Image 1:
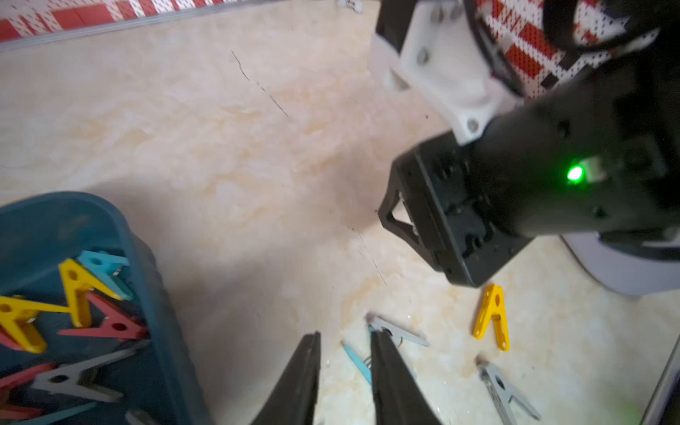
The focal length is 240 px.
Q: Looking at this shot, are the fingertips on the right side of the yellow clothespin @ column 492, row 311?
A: No
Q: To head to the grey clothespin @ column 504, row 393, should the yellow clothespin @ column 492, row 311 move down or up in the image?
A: Down
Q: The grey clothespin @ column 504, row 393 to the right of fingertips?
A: Yes
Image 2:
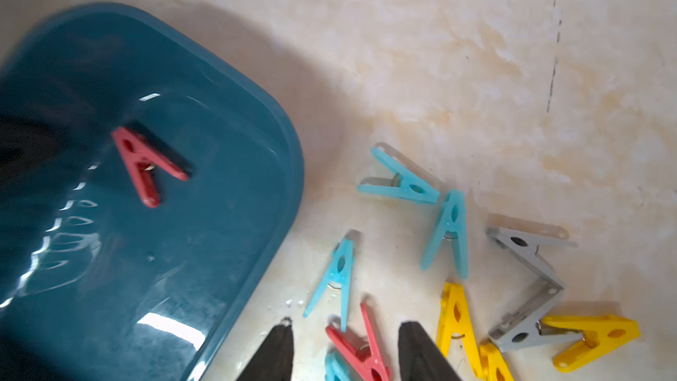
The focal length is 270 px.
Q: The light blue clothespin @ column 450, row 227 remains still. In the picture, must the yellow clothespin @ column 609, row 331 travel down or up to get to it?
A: Up
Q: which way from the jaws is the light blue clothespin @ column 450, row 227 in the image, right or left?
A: Right
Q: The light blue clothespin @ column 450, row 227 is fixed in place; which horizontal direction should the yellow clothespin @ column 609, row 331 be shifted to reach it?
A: Left
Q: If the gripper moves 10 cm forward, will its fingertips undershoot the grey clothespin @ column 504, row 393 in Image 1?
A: No
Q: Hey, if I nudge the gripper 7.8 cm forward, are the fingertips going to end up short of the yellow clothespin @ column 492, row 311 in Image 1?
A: Yes
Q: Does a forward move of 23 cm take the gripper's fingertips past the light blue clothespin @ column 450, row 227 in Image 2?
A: Yes
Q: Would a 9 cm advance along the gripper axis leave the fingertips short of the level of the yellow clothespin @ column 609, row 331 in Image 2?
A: No
